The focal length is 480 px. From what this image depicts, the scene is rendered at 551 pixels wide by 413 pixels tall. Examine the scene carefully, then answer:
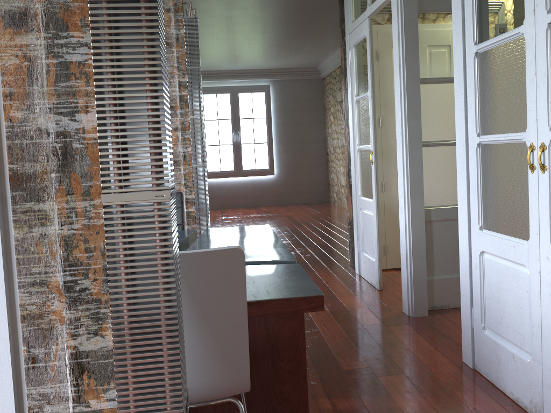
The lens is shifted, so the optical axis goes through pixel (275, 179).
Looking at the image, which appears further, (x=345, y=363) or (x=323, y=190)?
(x=323, y=190)

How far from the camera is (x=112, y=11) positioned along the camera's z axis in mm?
785

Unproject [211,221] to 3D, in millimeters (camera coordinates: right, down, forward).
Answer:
(-1159, 747, 8585)

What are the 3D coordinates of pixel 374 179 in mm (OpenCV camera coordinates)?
(793, -4, 3807)

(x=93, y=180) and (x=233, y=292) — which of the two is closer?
(x=93, y=180)

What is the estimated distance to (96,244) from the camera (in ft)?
2.70

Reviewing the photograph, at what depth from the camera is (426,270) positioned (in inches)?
127

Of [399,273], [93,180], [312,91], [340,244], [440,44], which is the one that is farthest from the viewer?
[312,91]

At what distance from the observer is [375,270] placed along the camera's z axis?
392cm

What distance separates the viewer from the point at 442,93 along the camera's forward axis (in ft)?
10.8

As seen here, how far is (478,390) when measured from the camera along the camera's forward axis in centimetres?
222

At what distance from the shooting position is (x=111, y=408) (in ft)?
2.76

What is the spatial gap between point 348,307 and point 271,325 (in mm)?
1556

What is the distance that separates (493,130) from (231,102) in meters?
8.50

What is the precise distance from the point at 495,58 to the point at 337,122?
760cm

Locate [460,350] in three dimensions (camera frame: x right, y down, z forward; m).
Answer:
(1.04, 0.95, 2.67)

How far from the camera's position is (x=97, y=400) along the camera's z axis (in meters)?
0.84

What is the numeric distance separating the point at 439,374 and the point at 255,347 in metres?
1.00

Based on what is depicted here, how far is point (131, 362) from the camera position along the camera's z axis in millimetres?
817

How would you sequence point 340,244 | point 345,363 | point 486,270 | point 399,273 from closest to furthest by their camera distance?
point 486,270 → point 345,363 → point 399,273 → point 340,244

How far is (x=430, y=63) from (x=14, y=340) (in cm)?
306

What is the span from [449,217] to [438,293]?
1.76 feet

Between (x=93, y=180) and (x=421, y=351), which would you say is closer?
(x=93, y=180)
